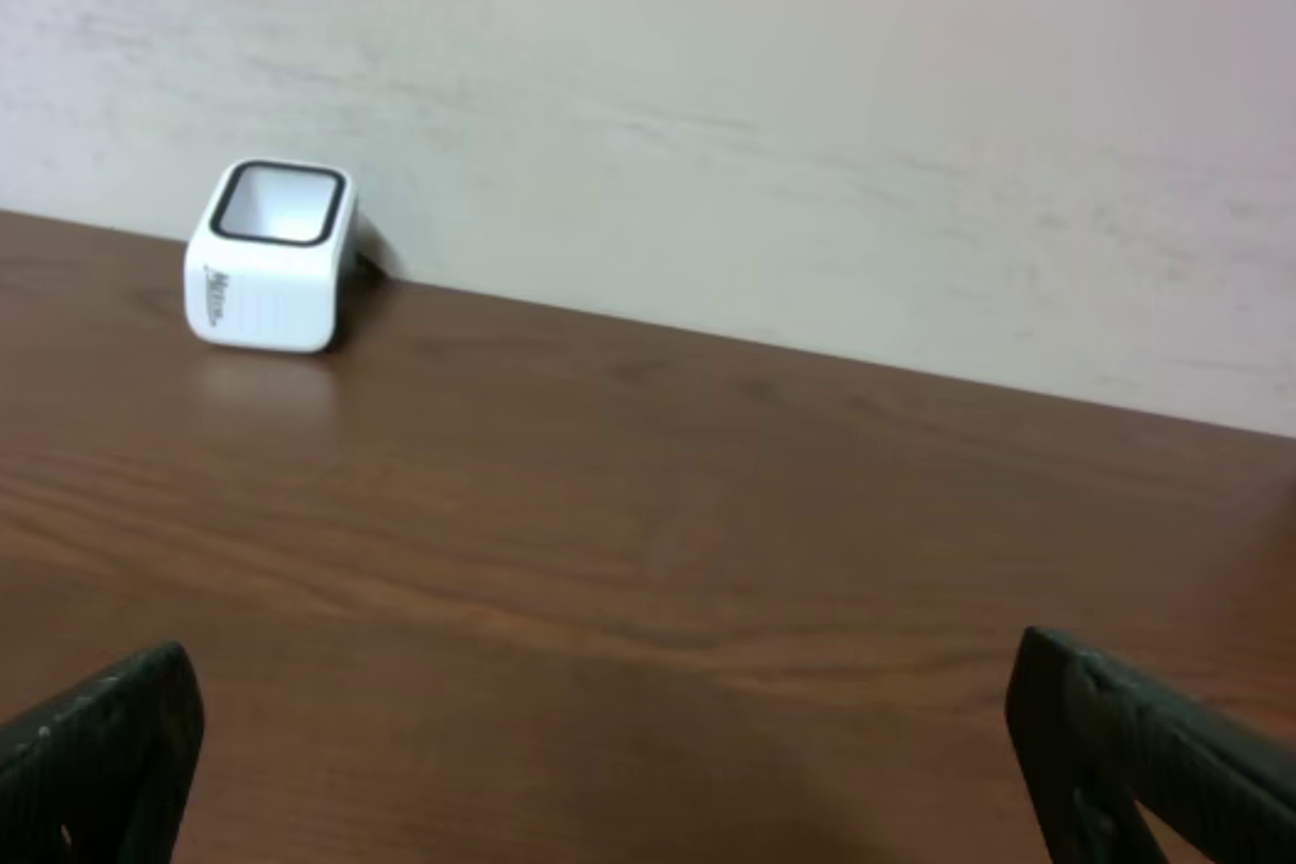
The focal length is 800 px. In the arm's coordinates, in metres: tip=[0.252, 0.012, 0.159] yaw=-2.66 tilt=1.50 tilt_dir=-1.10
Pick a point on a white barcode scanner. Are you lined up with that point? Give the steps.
White barcode scanner: at (271, 249)
Where the gripper would land if it went straight down: below the image
Error right in the image ≈ -0.181 m
Error up in the image ≈ 0.382 m
Image right, in the arm's axes = (cos(yaw), sin(yaw)) = (cos(-2.66), sin(-2.66)) = (-0.886, -0.463)
Image up, in the arm's axes = (-sin(yaw), cos(yaw)) = (0.463, -0.886)
Move = error right × image right + error up × image up = -0.181 × (-0.886, -0.463) + 0.382 × (0.463, -0.886) = (0.337, -0.255) m
New position = tip + move = (0.252, 0.012) + (0.337, -0.255) = (0.589, -0.243) m
Length of the move = √(0.337² + (-0.255)²) = 0.423 m
Lined up (within 0.02 m)? 0.423 ≥ 0.02, so no
